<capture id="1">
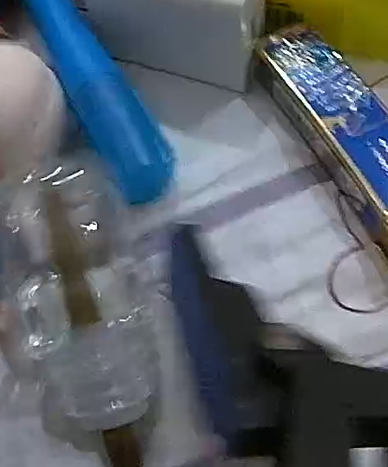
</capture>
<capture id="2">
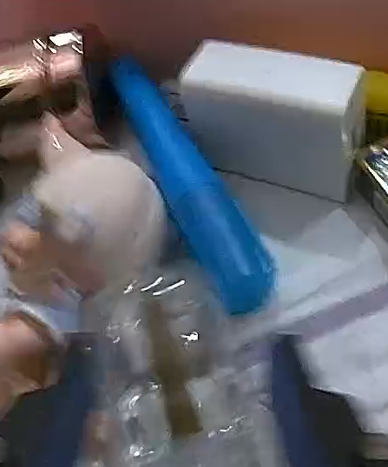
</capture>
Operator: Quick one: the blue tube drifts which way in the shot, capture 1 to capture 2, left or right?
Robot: right
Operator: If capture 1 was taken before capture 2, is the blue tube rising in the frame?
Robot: no
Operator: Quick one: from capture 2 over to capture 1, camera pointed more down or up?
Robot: down
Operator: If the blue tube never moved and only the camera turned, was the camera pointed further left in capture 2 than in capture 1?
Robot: yes
